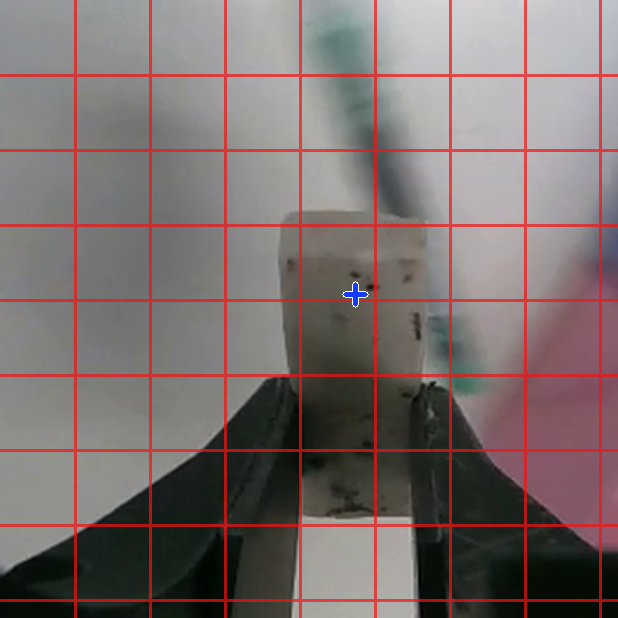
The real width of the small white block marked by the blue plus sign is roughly 0.8 inches.
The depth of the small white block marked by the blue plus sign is 4.9 inches.
